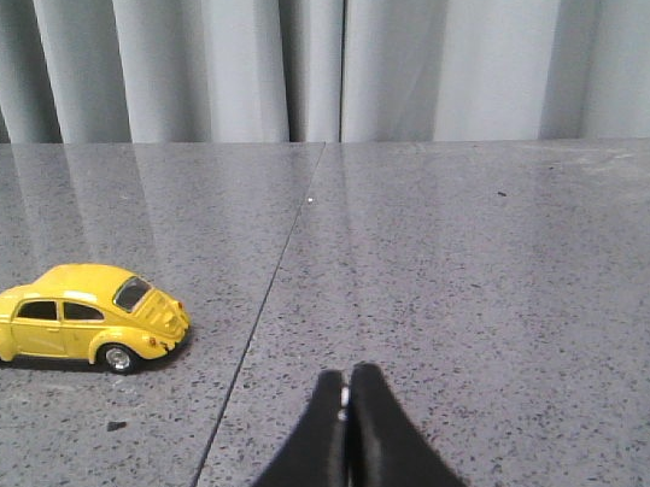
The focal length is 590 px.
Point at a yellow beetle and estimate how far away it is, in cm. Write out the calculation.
Pixel: (98, 312)
Edges: (75, 357), (79, 265)
Span in the image = √((79 - 75)² + (357 - 265)²) = 92 px
Actual span ≈ 4.6 cm
Depth = focal length · actual span / span in the image = 590 · 4.6 / 92 = 29.5 cm
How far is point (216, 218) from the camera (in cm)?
46.8
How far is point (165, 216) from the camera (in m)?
0.476
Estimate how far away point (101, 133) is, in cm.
72.9
